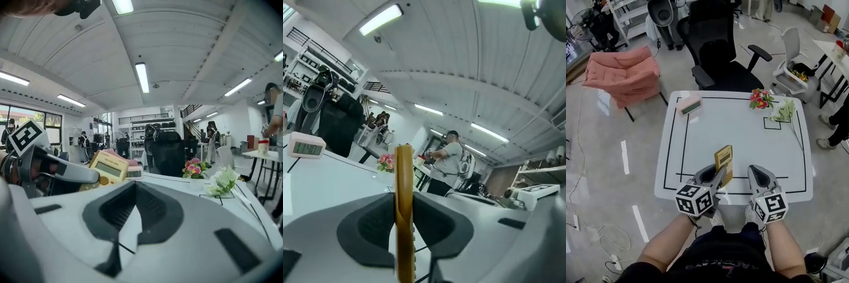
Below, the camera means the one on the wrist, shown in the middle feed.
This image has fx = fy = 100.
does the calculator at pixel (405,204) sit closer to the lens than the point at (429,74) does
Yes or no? Yes.
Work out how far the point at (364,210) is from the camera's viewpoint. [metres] 0.056 metres.
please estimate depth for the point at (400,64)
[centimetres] 250.3 centimetres.
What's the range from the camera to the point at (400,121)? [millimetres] 4997 millimetres.
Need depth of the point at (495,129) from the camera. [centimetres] 329.4 centimetres.
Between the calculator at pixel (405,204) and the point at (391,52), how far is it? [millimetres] 3281 millimetres.
